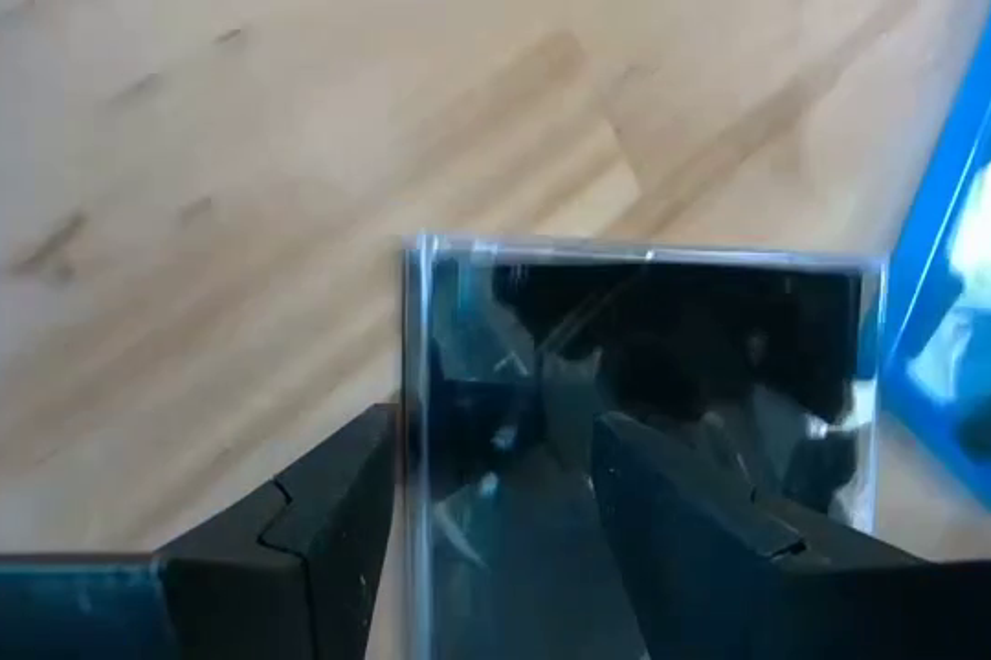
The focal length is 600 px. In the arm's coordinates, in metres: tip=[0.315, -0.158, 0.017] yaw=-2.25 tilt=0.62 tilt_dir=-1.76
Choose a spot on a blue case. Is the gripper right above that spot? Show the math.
Blue case: at (957, 319)
Spot straight below the gripper: (478, 428)
Error right in the image ~ 0.188 m
Error up in the image ~ 0.018 m
Image right, in the arm's axes = (cos(yaw), sin(yaw)) = (cos(-2.25), sin(-2.25)) = (-0.628, -0.778)
Image up, in the arm's axes = (-sin(yaw), cos(yaw)) = (0.778, -0.628)
Move = error right * image right + error up * image up = 0.188 * (-0.628, -0.778) + 0.018 * (0.778, -0.628) = (-0.104, -0.158) m
New position = tip + move = (0.315, -0.158) + (-0.104, -0.158) = (0.211, -0.316) m
Length of the move = sqrt((-0.104)**2 + (-0.158)**2) = 0.189 m
Lined up (within 0.02 m)? 0.189 >= 0.02, so no
